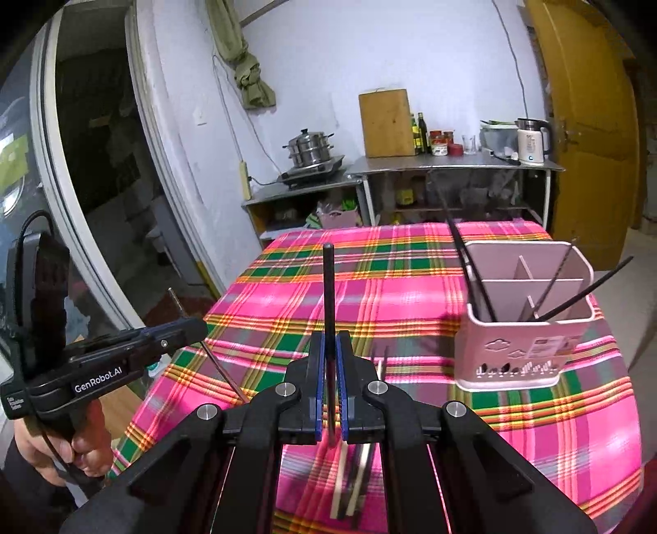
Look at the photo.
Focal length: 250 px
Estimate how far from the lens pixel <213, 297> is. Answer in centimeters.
I'd say 174.9 centimeters.
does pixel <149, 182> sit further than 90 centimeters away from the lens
yes
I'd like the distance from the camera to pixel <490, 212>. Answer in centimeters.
About 118.6 centimeters from the camera.
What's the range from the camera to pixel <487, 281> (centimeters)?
About 20.9 centimeters from the camera.
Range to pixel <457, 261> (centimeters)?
That's 43.8 centimeters.
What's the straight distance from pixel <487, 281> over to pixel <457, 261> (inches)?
Looks like 9.8 inches.
